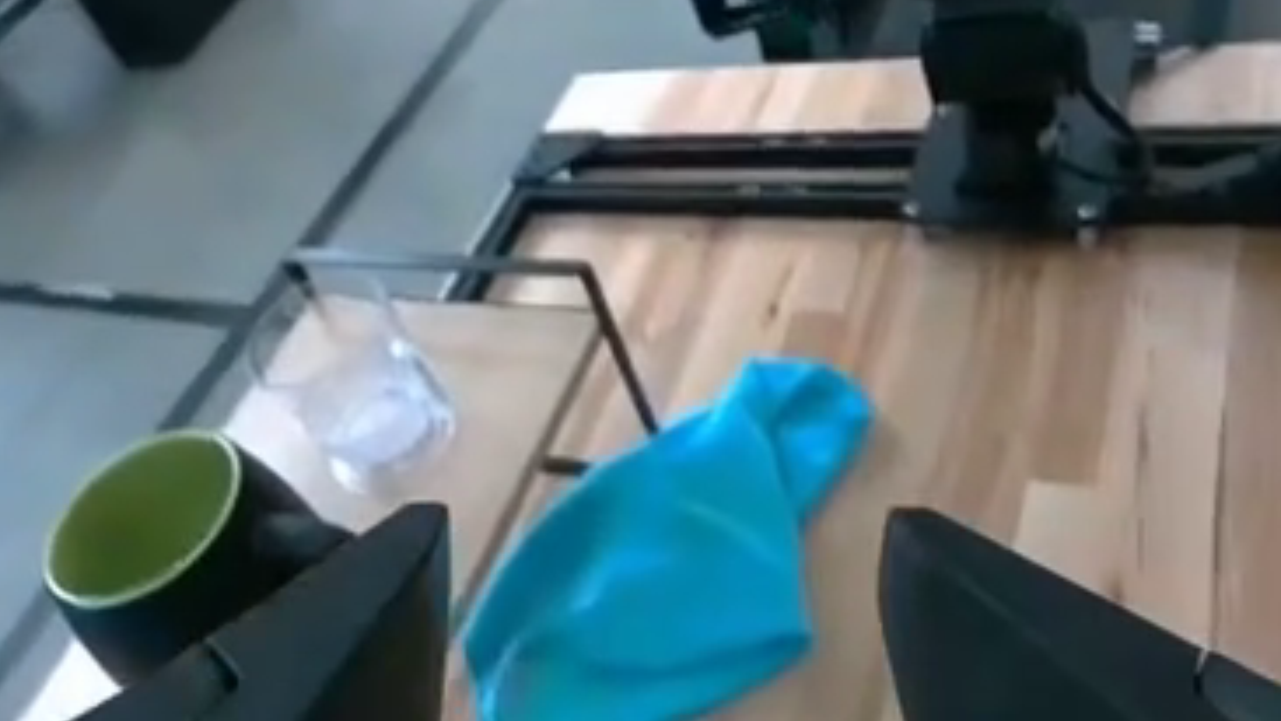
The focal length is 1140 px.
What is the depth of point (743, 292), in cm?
78.9
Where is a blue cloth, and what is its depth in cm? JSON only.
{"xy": [638, 617], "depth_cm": 60.4}
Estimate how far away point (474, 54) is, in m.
2.988
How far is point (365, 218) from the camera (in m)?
2.620
